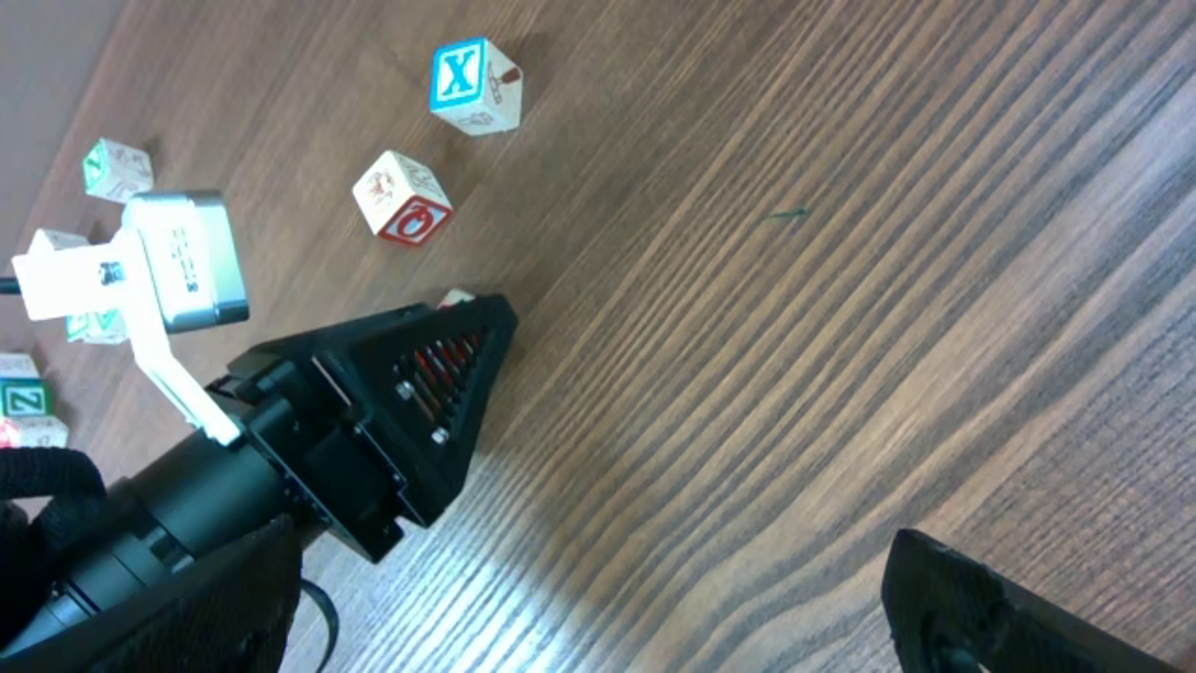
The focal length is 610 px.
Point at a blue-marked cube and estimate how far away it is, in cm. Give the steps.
Pixel: (475, 73)
Opposite edges: (476, 38), (476, 135)
Size in pixels = 135 − 38 = 97 px
Real size ≈ 4.3 cm
Distance from the camera = focal length × real size / size in pixels = 610 × 4.3 / 97 = 27.0 cm
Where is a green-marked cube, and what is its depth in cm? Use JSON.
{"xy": [34, 395], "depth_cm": 46.6}
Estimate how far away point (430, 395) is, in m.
0.207
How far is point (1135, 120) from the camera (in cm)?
18.1
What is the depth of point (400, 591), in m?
0.293
